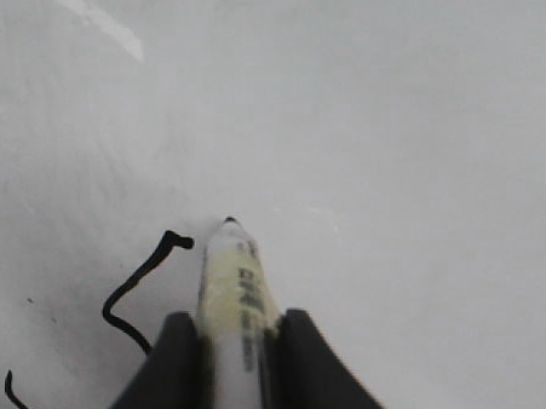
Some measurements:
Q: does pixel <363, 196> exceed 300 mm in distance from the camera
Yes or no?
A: no
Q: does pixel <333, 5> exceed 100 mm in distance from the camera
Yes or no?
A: yes
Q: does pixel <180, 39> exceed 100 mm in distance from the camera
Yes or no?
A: yes
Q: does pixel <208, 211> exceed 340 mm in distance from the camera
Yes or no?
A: no
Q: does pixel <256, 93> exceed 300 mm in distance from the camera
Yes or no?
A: no
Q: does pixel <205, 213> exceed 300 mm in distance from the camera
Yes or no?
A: no
